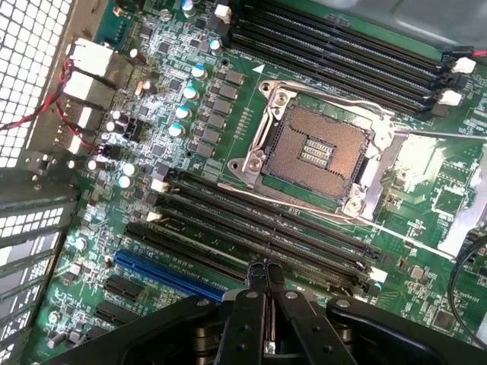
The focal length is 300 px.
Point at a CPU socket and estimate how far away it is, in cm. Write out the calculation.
Pixel: (319, 148)
Edges: (274, 136), (359, 168)
Apparent size = √((359 - 274)² + (168 - 136)²) = 91 px
Real size ≈ 5.9 cm
Distance from the camera = focal length · real size / apparent size = 300 · 5.9 / 91 = 19.5 cm
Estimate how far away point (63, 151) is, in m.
0.20
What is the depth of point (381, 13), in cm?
18.2
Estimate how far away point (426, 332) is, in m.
0.08
